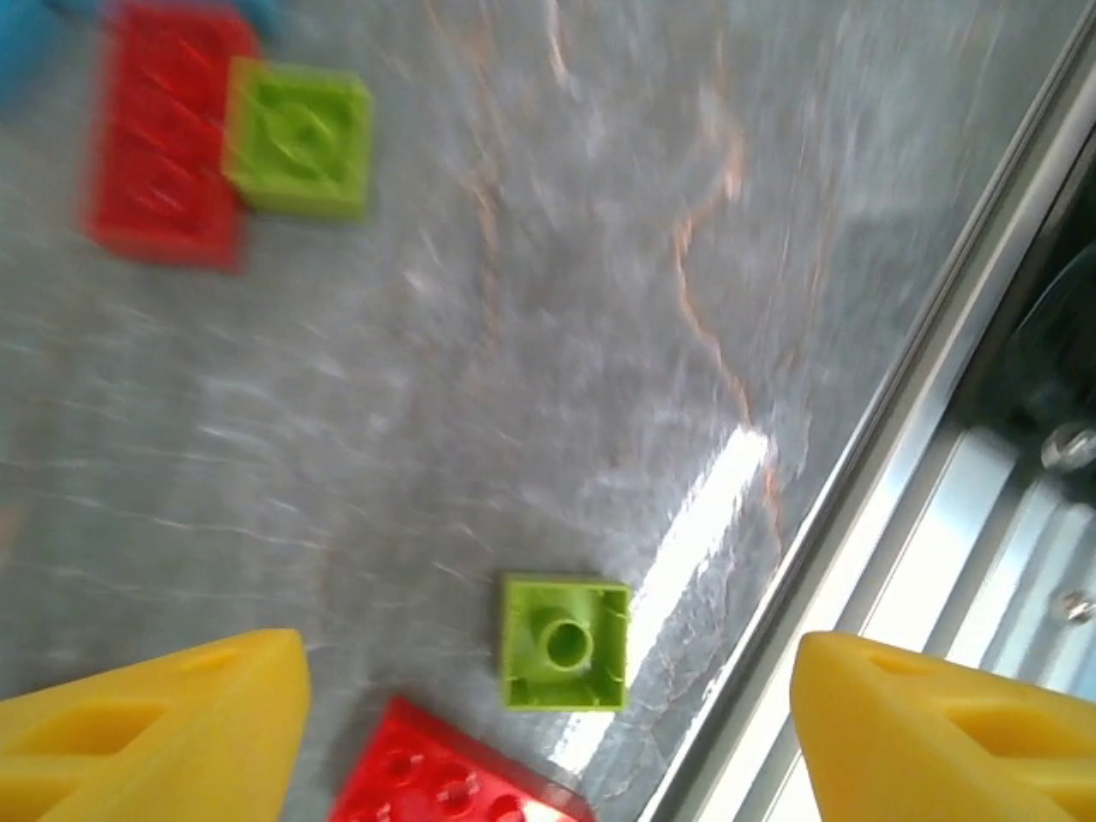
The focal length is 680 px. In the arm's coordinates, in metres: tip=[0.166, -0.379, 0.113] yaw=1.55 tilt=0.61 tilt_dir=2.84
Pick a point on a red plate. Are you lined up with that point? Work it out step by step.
Red plate: pixel (454, 785)
Where the gripper would land if lowered straight down: (486, 581)
Gap right in the picture ≈ -0.010 m
Gap up in the picture ≈ -0.048 m
Picture right, in the arm's axes = (cos(yaw), sin(yaw)) = (cos(1.55), sin(1.55)) = (0.021, 1.000)
Picture up, in the arm's axes = (-sin(yaw), cos(yaw)) = (-1.000, 0.021)
Move = gap right · picture right + gap up · picture up = -0.010 · (0.021, 1.000) + (-0.048) · (-1.000, 0.021) = (0.048, -0.011) m
New position = tip + move = (0.166, -0.379) + (0.048, -0.011) = (0.214, -0.390) m
Length of the move = √(0.048² + (-0.011)²) = 0.049 m
Lined up (within 0.02 m)? 0.049 ≥ 0.02, so no
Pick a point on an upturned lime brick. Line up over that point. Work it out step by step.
Upturned lime brick: pixel (565, 641)
Where the gripper would land if lowered straight down: (486, 581)
Gap right in the picture ≈ 0.019 m
Gap up in the picture ≈ -0.015 m
Picture right, in the arm's axes = (cos(yaw), sin(yaw)) = (cos(1.55), sin(1.55)) = (0.021, 1.000)
Picture up, in the arm's axes = (-sin(yaw), cos(yaw)) = (-1.000, 0.021)
Move = gap right · picture right + gap up · picture up = 0.019 · (0.021, 1.000) + (-0.015) · (-1.000, 0.021) = (0.015, 0.019) m
New position = tip + move = (0.166, -0.379) + (0.015, 0.019) = (0.181, -0.360) m
Length of the move = √(0.015² + 0.019²) = 0.024 m
Lined up before moving (within 0.02 m)? 0.024 ≥ 0.02, so no
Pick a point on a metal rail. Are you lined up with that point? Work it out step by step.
Metal rail: pixel (925, 463)
Where the gripper would land if lowered straight down: (486, 581)
Gap right in the picture ≈ 0.141 m
Gap up in the picture ≈ 0.033 m
Picture right, in the arm's axes = (cos(yaw), sin(yaw)) = (cos(1.55), sin(1.55)) = (0.021, 1.000)
Picture up, in the arm's axes = (-sin(yaw), cos(yaw)) = (-1.000, 0.021)
Move = gap right · picture right + gap up · picture up = 0.141 · (0.021, 1.000) + 0.033 · (-1.000, 0.021) = (-0.030, 0.142) m
New position = tip + move = (0.166, -0.379) + (-0.030, 0.142) = (0.136, -0.237) m
Length of the move = √((-0.030)² + 0.142²) = 0.145 m
Lined up (within 0.02 m)? 0.145 ≥ 0.02, so no
